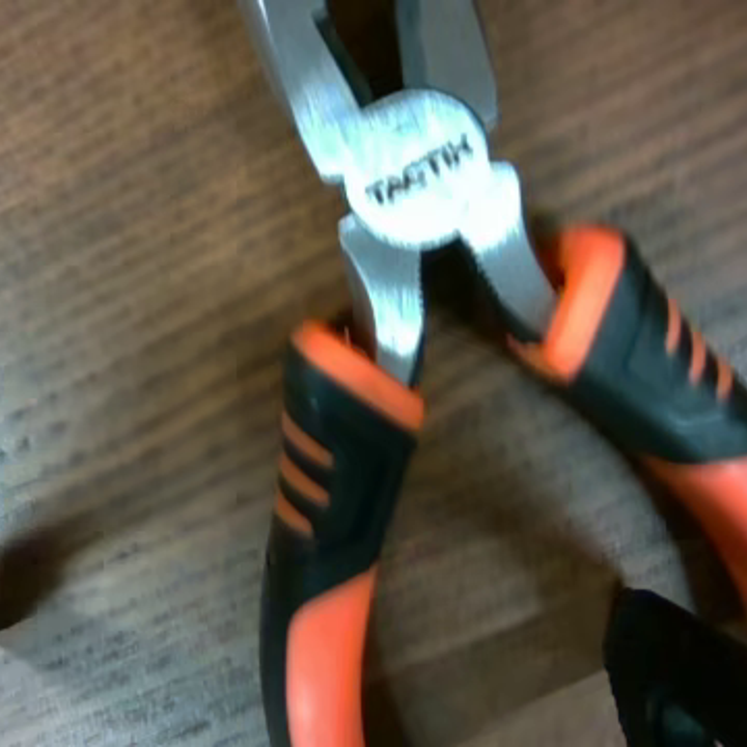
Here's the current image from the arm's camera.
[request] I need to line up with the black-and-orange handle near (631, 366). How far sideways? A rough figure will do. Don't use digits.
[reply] Right four centimetres
